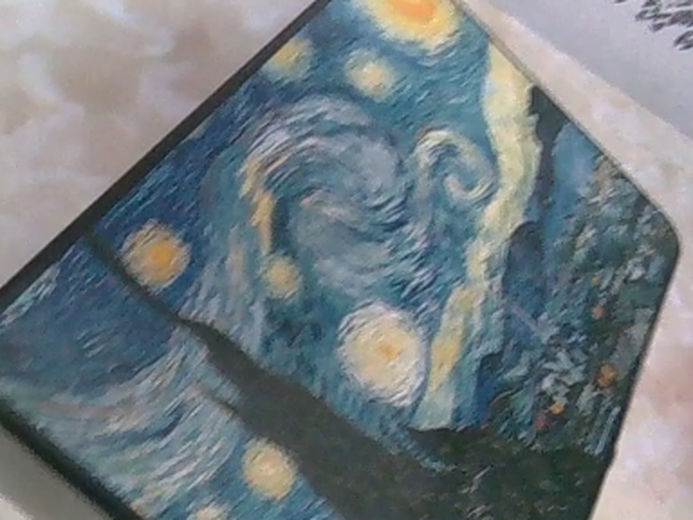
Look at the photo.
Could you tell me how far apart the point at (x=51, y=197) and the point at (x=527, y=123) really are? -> 0.189 m
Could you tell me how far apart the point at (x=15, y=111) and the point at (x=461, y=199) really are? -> 0.175 m
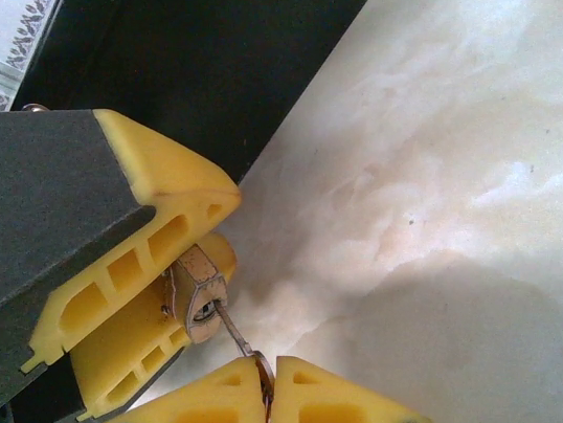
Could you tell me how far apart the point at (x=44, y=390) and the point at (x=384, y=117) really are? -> 0.120 m
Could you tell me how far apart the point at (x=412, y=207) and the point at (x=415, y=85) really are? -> 0.038 m
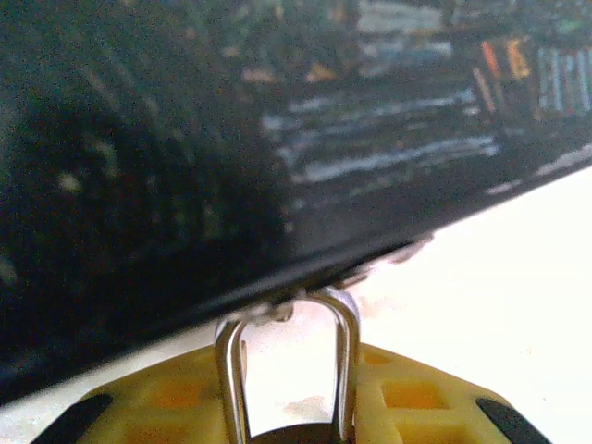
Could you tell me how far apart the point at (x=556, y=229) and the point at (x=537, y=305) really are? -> 0.054 m
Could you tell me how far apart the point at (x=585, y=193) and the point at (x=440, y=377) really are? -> 0.269 m
